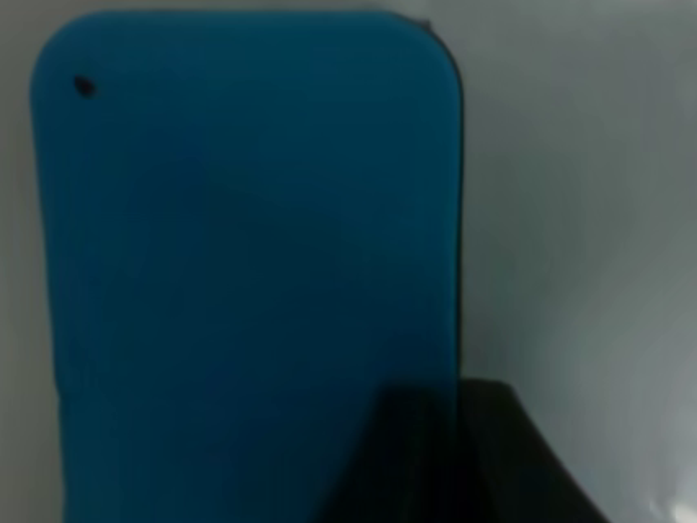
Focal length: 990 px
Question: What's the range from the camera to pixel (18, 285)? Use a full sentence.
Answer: Pixel (18, 285) appears at a camera distance of 5.3 in.

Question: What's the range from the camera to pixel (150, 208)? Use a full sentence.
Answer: Pixel (150, 208) appears at a camera distance of 4.6 in.

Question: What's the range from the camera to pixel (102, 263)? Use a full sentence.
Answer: Pixel (102, 263) appears at a camera distance of 4.6 in.

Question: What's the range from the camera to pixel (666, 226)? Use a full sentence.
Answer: Pixel (666, 226) appears at a camera distance of 4.8 in.

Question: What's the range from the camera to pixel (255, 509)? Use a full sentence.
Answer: Pixel (255, 509) appears at a camera distance of 4.8 in.

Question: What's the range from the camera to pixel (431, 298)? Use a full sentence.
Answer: Pixel (431, 298) appears at a camera distance of 4.5 in.

